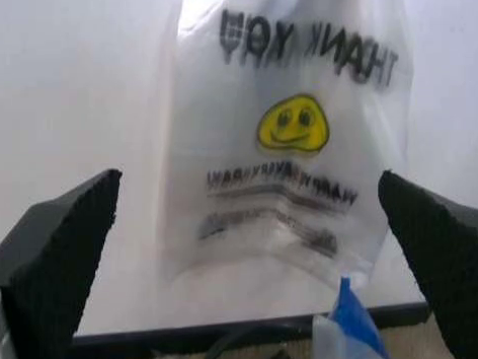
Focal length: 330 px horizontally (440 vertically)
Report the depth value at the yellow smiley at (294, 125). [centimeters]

about 42.6 centimeters

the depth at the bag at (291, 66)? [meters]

about 0.377 meters

